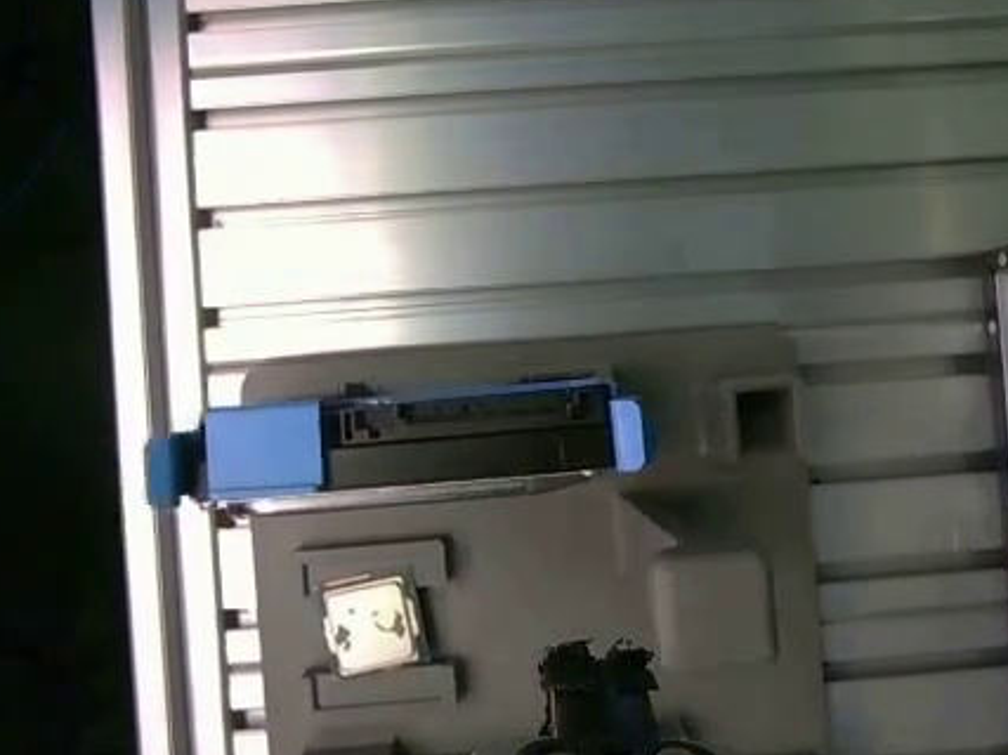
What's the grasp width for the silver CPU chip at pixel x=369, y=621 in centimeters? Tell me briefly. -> Maybe 3.5 cm.
